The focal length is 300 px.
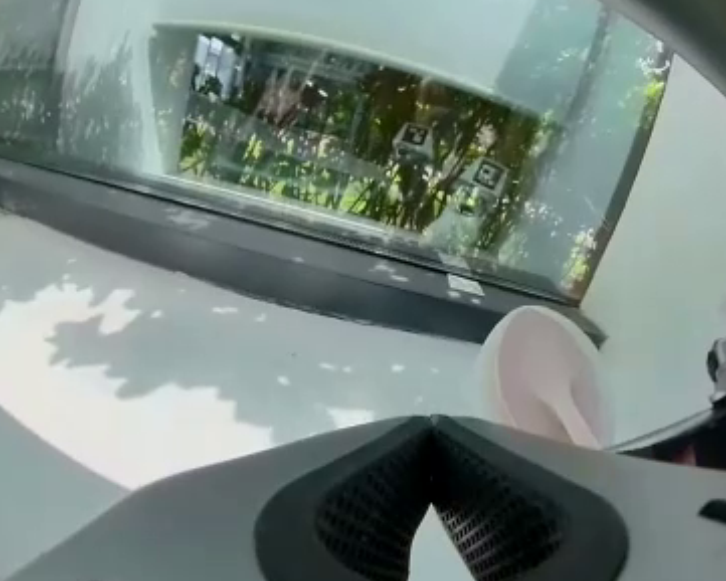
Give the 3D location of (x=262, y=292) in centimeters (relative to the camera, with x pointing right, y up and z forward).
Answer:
(-10.1, -0.3, 30.8)

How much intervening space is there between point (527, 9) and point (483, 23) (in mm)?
92

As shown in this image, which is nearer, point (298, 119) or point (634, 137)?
point (634, 137)

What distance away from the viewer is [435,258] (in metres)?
0.402

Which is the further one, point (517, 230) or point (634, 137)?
point (517, 230)

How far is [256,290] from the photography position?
308mm

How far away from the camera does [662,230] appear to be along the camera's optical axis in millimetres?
242

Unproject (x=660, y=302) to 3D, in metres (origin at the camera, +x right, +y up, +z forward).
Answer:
(0.323, -0.019, 0.236)

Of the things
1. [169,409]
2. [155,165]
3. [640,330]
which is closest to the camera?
[169,409]

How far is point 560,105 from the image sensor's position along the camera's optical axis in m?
0.410

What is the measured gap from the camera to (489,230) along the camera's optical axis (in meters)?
0.533

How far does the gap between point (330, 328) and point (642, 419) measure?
346 mm

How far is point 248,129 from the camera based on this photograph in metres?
0.518

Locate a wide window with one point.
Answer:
(328, 153)

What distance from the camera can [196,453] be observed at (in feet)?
0.519

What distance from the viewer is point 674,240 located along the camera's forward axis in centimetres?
22.6

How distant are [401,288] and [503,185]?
35.1 cm

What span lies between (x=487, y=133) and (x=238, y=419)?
53.6cm

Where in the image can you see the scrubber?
(546, 374)
